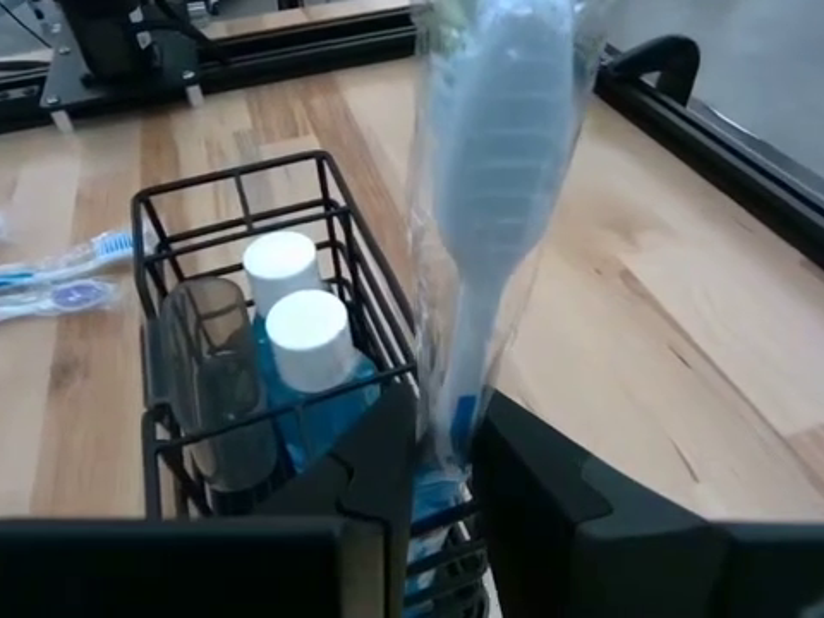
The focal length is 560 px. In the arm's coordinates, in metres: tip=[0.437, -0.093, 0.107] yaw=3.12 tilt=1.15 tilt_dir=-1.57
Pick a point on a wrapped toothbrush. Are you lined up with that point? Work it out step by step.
Wrapped toothbrush: pixel (488, 189)
Spot straight below the gripper: (440, 609)
Offset right in the image ≈ 0.005 m
Offset up in the image ≈ -0.007 m (measured parallel to the ground, though from here the point appears above the landing spot)
Image right, in the arm's axes = (cos(yaw), sin(yaw)) = (cos(3.12), sin(3.12)) = (-1.000, 0.022)
Image up, in the arm's axes = (-sin(yaw), cos(yaw)) = (-0.022, -1.000)
Move = offset right · image right + offset up · image up = 0.005 · (-1.000, 0.022) + (-0.007) · (-0.022, -1.000) = (-0.005, 0.007) m
Target = tip + move = (0.437, -0.093) + (-0.005, 0.007) = (0.432, -0.086) m
Length of the move = √((-0.005)² + 0.007²) = 0.009 m
Lined up (within 0.02 m)? 0.009 < 0.02, so yes
